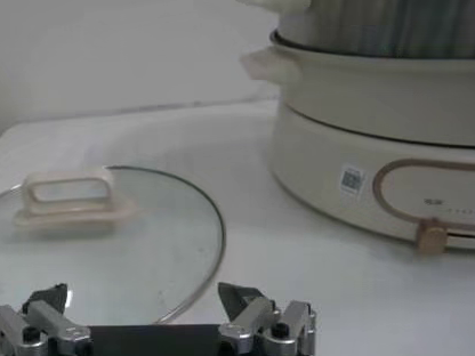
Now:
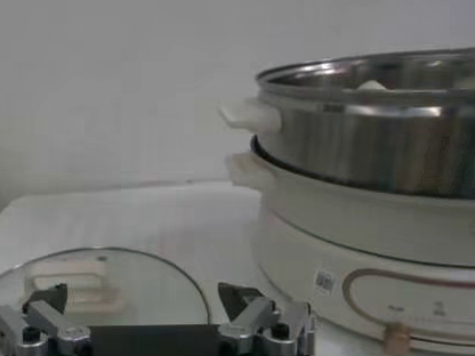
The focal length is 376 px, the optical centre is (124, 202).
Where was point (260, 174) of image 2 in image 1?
[282, 64]
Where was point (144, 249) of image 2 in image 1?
[150, 166]
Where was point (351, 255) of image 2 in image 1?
[385, 146]
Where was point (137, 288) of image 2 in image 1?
[144, 202]
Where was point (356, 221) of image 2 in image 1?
[396, 104]
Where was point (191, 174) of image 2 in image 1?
[199, 95]
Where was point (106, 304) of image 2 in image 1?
[112, 212]
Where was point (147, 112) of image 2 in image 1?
[152, 25]
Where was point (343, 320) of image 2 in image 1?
[369, 221]
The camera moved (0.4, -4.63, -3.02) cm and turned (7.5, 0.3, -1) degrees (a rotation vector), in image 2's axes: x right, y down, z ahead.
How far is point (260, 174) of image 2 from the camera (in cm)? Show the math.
Same point in image 1: (282, 64)
Lens distortion: small
With the camera's turn undone = (282, 64) rotated by (-7.5, -0.3, 1) degrees = (276, 120)
Disparity in y = 120 − 174 = -54 px
Pixels from centre = 120 − 202 = -82 px
Depth = (focal length × move down − pixels from centre × move ahead) / disparity = (376 × (-4.63) − (-82) × (-3.02)) / (-54) = (-1740.88 − 247.64) / (-54) = -1988.52 / (-54) = 36.8 cm
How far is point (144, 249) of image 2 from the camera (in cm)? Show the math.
Same point in image 1: (150, 166)
Lens distortion: small
With the camera's turn undone = (150, 166) rotated by (-7.5, -0.3, 1) degrees = (148, 216)
Disparity in y = 216 − 249 = -33 px
Pixels from centre = 216 − 202 = 14 px
Depth = (focal length × move down − pixels from centre × move ahead) / disparity = (376 × (-4.63) − 14 × (-3.02)) / (-33) = (-1740.88 − (-42.28)) / (-33) = -1698.6 / (-33) = 51.5 cm
